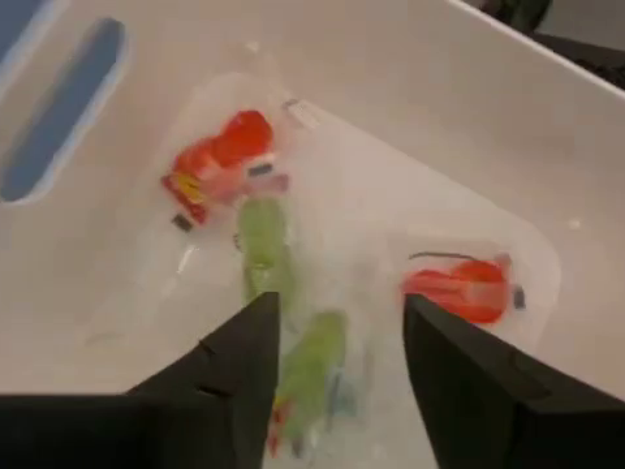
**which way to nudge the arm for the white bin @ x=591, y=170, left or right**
right

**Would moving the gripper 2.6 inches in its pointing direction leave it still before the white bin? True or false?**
false

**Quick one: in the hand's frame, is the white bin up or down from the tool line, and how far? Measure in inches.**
Shift 1 inch up to line up.

